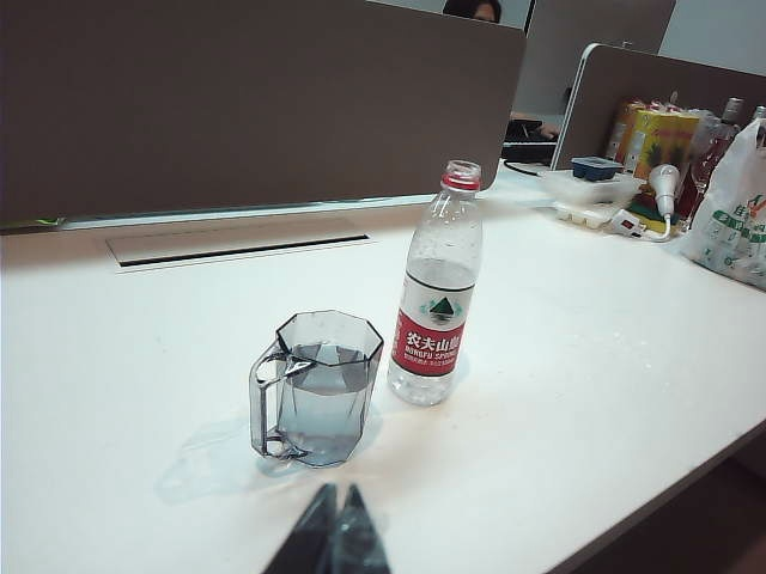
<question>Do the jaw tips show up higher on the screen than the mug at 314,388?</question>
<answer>no</answer>
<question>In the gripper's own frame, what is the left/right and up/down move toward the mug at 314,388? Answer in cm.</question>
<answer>left by 5.0cm, down by 17.5cm</answer>
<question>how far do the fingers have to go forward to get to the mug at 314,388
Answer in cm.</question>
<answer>~24.4cm</answer>
